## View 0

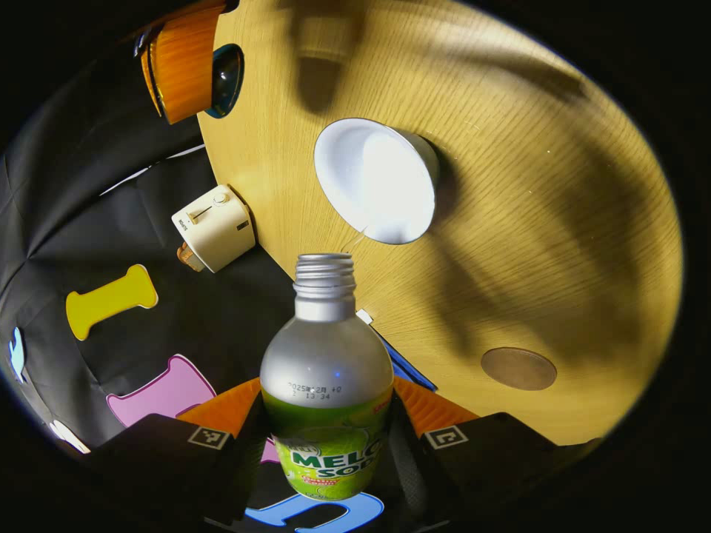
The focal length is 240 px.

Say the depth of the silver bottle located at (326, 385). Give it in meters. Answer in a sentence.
That's 0.078m.

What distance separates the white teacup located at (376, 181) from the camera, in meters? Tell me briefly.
Approximately 0.138m.

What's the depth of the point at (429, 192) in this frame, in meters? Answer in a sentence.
The camera is 0.103m from the point at (429, 192).

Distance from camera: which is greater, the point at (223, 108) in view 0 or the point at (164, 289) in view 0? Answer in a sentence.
I think the point at (164, 289) in view 0.

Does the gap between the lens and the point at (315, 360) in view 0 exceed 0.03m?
yep

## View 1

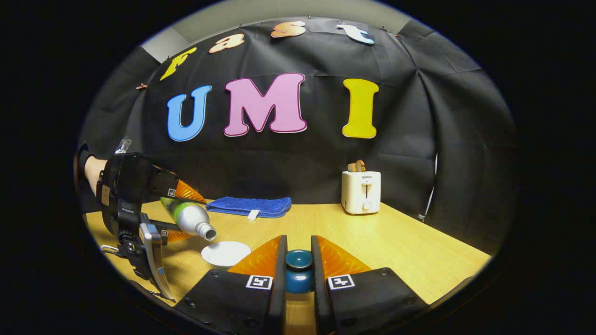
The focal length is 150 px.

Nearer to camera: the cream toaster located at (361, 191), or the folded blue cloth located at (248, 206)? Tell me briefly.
The cream toaster, I think.

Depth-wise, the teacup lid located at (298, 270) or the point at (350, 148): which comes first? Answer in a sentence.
Pretty sure it's the teacup lid located at (298, 270).

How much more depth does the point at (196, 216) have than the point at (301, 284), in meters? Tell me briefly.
Looks like 0.109m.

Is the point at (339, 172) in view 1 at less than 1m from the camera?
yep

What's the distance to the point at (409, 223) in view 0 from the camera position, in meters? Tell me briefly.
About 0.125m from the camera.

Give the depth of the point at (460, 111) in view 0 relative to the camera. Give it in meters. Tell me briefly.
0.093m from the camera.

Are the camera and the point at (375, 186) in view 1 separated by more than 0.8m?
nope

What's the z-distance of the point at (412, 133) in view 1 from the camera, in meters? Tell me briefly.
Estimated at 0.510m.

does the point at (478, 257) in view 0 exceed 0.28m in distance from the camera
nope

